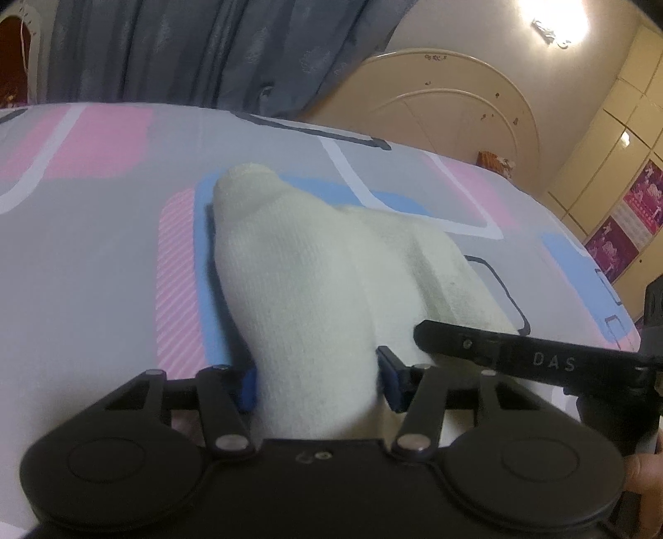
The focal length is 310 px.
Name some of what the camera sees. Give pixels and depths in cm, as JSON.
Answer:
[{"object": "bed", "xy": [103, 248], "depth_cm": 15.5}]

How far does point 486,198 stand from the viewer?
473mm

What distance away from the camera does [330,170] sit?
331mm

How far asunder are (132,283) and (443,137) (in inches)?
65.57

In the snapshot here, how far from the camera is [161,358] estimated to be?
0.433ft

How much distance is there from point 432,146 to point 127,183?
1593 millimetres

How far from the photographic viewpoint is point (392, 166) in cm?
40.6

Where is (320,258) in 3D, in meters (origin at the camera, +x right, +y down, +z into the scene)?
(-0.002, -0.010, 0.139)

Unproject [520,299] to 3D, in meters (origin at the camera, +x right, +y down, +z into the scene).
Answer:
(0.227, 0.021, 0.307)

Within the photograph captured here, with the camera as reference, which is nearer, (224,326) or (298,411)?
(298,411)

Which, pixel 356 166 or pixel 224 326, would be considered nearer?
pixel 224 326

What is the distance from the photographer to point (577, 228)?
1.830 meters

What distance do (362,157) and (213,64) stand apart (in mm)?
906

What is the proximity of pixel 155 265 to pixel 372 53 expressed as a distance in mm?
1285

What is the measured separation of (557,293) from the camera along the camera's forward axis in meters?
0.363

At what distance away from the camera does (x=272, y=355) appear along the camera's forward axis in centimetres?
11.8

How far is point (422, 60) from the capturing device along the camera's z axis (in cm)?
107.7

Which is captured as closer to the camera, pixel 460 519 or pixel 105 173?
pixel 460 519
